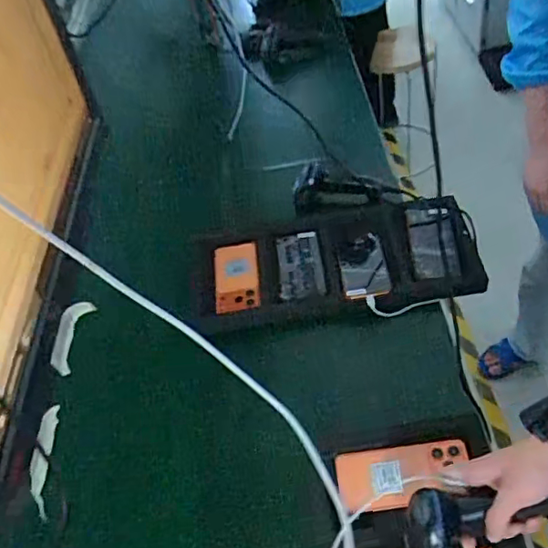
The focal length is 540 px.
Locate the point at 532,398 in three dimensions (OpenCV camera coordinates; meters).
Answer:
(0.716, 0.346, 1.420)

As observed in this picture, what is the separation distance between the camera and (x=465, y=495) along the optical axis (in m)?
0.505

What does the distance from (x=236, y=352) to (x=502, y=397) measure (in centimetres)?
92.0

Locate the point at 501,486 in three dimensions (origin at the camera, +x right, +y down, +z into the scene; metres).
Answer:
(0.214, 0.200, 0.476)

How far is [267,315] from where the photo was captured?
2.868ft

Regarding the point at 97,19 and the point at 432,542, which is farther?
the point at 97,19

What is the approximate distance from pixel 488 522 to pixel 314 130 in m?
1.439

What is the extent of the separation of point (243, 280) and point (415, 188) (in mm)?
1230

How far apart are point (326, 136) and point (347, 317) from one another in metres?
1.008

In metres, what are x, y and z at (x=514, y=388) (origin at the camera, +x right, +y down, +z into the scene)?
(0.670, 0.319, 1.431)

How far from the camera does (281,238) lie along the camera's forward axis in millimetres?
975

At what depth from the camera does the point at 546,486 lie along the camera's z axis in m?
0.461

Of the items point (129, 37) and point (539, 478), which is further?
point (129, 37)

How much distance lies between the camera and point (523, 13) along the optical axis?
78.3cm

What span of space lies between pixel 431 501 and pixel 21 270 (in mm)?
412

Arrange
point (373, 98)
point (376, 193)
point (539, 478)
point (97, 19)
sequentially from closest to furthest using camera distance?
point (539, 478), point (97, 19), point (376, 193), point (373, 98)

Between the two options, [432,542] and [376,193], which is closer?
[432,542]

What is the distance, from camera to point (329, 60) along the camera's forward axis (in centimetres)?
152.6

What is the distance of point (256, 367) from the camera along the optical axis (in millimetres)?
888

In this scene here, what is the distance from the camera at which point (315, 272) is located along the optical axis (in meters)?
0.907

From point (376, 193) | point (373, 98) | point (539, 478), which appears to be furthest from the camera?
point (373, 98)

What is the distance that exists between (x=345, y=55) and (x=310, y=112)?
0.193 m

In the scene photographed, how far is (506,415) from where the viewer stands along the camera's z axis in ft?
4.643
